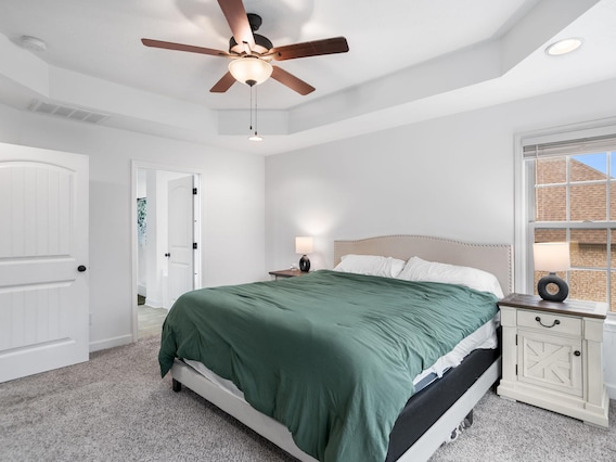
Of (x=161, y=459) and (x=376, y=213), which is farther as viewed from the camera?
(x=376, y=213)

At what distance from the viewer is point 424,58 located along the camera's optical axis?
9.19ft

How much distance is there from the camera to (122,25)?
238 cm

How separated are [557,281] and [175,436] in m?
2.86

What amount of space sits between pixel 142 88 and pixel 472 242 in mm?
3597

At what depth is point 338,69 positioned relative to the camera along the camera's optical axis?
9.90 feet

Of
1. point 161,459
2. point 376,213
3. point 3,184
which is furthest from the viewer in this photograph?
point 376,213

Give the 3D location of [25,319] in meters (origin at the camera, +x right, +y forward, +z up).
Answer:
(-2.45, 3.01, -0.77)

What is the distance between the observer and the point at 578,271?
276 centimetres

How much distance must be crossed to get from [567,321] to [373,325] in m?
1.53

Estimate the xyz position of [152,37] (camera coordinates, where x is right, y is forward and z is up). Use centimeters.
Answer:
(-114, 252, 142)

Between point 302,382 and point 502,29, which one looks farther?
point 502,29

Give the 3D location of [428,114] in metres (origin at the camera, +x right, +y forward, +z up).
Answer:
(1.22, 3.39, 1.18)

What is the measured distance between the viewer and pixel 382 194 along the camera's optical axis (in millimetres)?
3954

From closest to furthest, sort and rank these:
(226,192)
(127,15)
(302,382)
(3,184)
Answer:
(302,382), (127,15), (3,184), (226,192)

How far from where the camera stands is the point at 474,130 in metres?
3.23

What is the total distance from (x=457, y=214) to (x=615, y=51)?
5.38 ft

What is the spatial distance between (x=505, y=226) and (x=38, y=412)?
3943 mm

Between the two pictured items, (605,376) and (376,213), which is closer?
(605,376)

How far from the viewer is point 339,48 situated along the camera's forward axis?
203cm

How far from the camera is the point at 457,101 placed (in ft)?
9.95

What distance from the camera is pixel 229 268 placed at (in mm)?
4946

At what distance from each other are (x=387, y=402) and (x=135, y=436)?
1660mm
